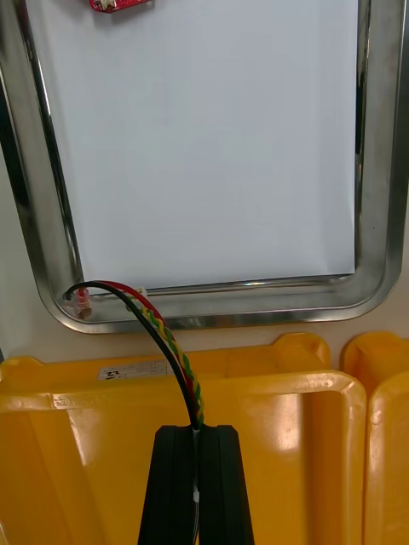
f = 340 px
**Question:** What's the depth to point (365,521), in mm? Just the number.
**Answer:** 255

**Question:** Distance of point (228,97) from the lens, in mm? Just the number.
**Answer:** 227

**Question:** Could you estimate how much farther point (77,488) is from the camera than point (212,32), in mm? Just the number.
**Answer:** 130

